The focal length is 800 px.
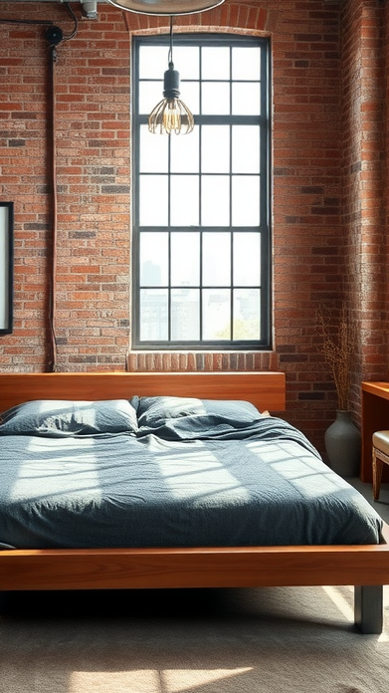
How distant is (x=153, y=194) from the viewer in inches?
239

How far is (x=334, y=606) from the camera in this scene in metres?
3.52

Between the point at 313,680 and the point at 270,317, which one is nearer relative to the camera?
the point at 313,680

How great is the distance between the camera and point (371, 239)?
18.5ft

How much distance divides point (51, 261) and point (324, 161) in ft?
7.23

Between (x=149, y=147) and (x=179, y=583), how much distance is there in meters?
3.78

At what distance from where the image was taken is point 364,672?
2.92 m

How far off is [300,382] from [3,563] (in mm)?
3380

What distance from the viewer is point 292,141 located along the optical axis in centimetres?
601

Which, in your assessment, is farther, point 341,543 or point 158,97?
point 158,97

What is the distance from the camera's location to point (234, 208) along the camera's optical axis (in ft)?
20.1

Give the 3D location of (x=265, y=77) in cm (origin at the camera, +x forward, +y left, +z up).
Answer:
(609, -55, 208)

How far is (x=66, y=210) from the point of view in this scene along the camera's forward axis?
5851 millimetres

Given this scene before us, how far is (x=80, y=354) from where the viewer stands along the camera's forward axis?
590cm

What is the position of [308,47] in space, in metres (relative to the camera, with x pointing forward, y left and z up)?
(5.98, -0.87, 2.27)

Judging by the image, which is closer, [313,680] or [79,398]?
[313,680]

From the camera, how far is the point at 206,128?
19.9 feet

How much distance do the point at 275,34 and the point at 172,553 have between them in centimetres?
427

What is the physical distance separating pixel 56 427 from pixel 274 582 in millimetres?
1926

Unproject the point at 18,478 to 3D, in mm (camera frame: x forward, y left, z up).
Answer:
(3546, 783, -585)

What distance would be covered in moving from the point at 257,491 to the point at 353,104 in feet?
11.4
